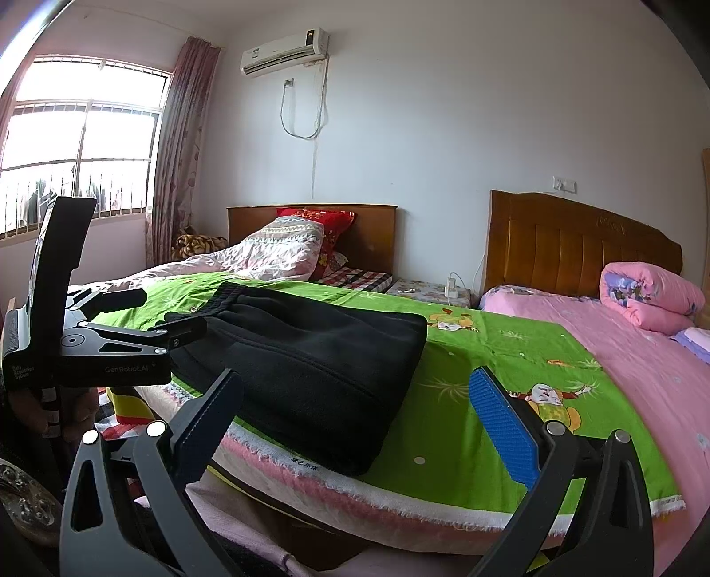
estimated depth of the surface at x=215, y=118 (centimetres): 205
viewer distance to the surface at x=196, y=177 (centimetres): 220
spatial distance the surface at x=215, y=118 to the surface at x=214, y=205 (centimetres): 94
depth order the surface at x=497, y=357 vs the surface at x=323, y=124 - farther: surface at x=323, y=124
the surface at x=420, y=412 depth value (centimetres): 28
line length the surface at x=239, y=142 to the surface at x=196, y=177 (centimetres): 59
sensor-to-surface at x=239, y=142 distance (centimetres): 204
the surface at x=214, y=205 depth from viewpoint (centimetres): 227
